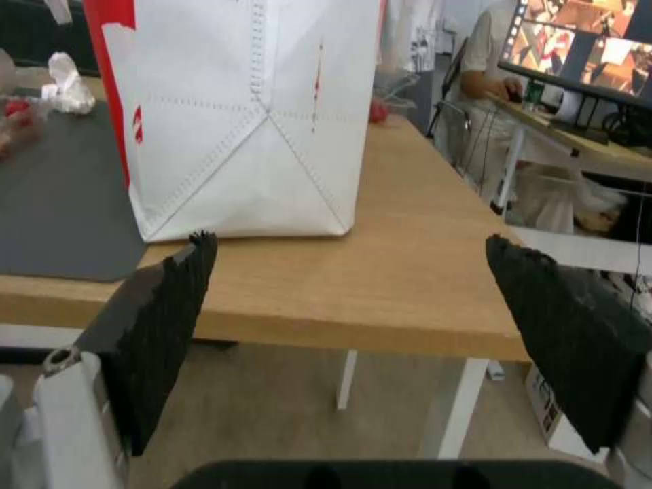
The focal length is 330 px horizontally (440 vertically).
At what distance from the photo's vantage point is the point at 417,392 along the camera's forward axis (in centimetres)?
130.3

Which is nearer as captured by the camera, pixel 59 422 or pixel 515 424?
pixel 59 422

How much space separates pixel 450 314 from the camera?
27.7 centimetres

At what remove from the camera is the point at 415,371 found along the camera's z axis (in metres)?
1.378

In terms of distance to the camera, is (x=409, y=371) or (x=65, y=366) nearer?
(x=65, y=366)

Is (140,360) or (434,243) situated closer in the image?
(140,360)

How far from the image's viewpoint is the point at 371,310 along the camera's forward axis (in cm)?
26.8

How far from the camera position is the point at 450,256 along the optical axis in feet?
1.155

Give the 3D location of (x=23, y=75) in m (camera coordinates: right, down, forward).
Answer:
(-0.549, -0.233, 0.595)

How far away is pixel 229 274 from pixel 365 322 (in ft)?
0.384

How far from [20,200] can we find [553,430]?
148.7 cm

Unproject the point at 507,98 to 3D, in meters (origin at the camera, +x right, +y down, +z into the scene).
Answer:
(0.790, -0.485, 1.444)

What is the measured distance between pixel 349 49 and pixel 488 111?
1.463 m

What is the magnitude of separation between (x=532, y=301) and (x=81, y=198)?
40.8 centimetres

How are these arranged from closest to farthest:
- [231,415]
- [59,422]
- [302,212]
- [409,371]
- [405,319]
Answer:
[59,422] → [405,319] → [302,212] → [231,415] → [409,371]

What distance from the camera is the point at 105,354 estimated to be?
7.1cm

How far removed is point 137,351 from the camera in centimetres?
7.8

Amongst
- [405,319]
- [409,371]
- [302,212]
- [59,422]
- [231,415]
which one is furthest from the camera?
[409,371]

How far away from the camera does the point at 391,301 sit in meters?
0.281

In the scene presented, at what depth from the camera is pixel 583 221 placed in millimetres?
1570

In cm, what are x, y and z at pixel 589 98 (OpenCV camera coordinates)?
(89.6, -37.8, 112.2)

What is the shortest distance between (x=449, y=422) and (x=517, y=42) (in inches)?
46.40

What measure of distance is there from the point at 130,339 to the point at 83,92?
1.864 ft
